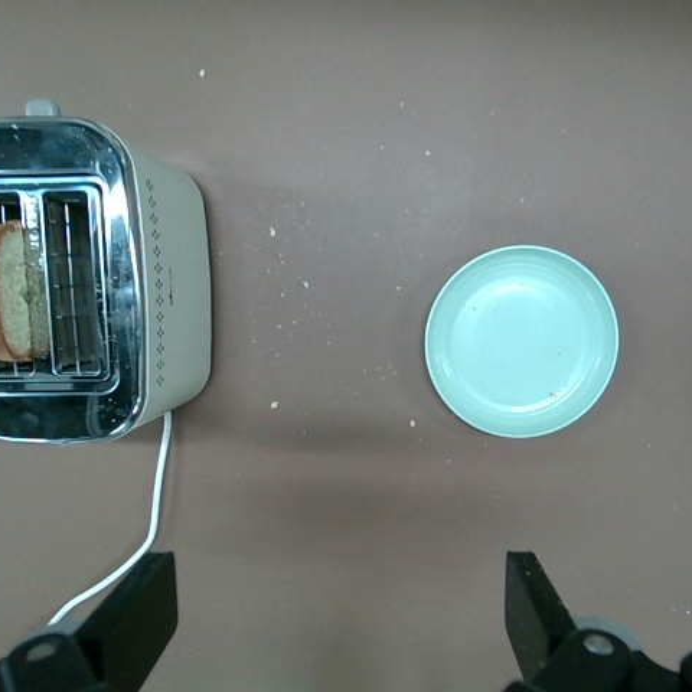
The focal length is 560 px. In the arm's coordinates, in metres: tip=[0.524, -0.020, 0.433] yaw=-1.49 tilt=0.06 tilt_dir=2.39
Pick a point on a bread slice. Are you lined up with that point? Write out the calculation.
Bread slice: at (6, 274)
Spot straight below the gripper: (386, 357)
Gap right in the image ~ -0.263 m
Gap up in the image ~ 0.092 m
Image right, in the arm's axes = (cos(yaw), sin(yaw)) = (cos(-1.49), sin(-1.49)) = (0.081, -0.997)
Image up, in the arm's axes = (-sin(yaw), cos(yaw)) = (0.997, 0.081)
Move = gap right * image right + gap up * image up = -0.263 * (0.081, -0.997) + 0.092 * (0.997, 0.081) = (0.070, 0.270) m
Target = tip + move = (0.524, -0.020) + (0.070, 0.270) = (0.594, 0.250) m
Length of the move = sqrt(0.070**2 + 0.270**2) = 0.279 m
Lined up (within 0.02 m)? 0.279 >= 0.02, so no
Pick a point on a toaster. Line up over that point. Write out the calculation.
Toaster: at (111, 216)
Spot straight below the gripper: (386, 357)
Gap right in the image ~ -0.197 m
Gap up in the image ~ 0.133 m
Image right, in the arm's axes = (cos(yaw), sin(yaw)) = (cos(-1.49), sin(-1.49)) = (0.081, -0.997)
Image up, in the arm's axes = (-sin(yaw), cos(yaw)) = (0.997, 0.081)
Move = gap right * image right + gap up * image up = -0.197 * (0.081, -0.997) + 0.133 * (0.997, 0.081) = (0.117, 0.207) m
Target = tip + move = (0.524, -0.020) + (0.117, 0.207) = (0.641, 0.187) m
Length of the move = sqrt(0.117**2 + 0.207**2) = 0.238 m
Lined up to begin with (within 0.02 m)? 0.238 >= 0.02, so no
